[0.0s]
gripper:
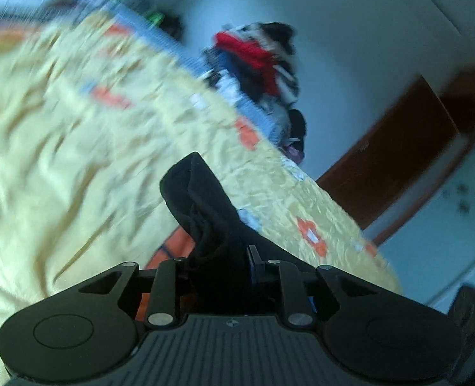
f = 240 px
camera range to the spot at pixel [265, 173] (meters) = 0.522
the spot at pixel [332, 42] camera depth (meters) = 2.003
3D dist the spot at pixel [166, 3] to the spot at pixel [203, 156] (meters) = 2.642
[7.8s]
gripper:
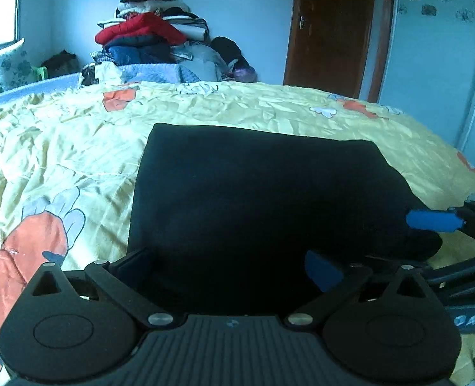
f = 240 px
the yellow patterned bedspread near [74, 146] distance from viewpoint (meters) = 0.272
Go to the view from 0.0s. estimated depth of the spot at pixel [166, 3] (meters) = 1.916
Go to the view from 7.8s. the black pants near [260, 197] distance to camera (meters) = 0.181
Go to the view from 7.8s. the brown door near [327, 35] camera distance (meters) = 1.926
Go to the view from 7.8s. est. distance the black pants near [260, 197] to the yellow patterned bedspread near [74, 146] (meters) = 0.267
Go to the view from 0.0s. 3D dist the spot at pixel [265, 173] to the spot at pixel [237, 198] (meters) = 0.187
